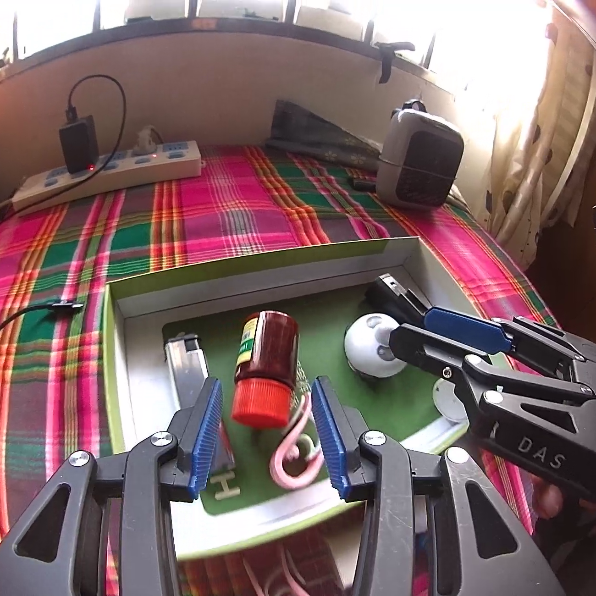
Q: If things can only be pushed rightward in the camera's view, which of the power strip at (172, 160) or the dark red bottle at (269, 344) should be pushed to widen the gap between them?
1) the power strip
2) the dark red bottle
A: 2
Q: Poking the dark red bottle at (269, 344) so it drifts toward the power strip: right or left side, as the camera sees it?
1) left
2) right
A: 2
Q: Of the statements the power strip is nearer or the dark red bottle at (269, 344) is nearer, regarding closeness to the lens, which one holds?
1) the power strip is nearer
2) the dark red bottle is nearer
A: 2
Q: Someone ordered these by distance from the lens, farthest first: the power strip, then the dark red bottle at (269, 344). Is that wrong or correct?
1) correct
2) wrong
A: 1
